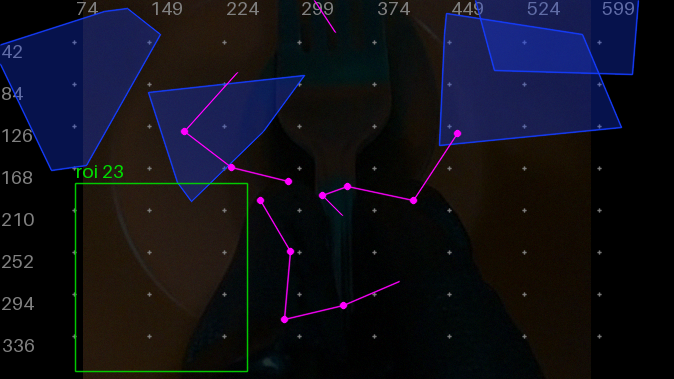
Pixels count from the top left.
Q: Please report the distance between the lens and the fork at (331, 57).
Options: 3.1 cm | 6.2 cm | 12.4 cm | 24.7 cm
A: 12.4 cm
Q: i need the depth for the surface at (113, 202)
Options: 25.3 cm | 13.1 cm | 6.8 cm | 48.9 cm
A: 13.1 cm
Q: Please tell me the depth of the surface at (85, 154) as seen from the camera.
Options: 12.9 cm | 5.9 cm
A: 12.9 cm
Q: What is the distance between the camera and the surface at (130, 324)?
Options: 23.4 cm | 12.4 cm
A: 12.4 cm
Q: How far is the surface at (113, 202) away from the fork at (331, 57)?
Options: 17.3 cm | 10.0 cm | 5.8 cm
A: 5.8 cm
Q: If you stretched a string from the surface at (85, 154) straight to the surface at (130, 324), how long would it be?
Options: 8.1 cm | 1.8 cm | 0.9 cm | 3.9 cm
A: 3.9 cm
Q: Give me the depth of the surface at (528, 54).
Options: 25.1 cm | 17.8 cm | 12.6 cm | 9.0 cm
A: 12.6 cm
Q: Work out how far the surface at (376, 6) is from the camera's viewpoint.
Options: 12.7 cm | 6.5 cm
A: 12.7 cm
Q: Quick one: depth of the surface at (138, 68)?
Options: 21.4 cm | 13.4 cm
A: 13.4 cm
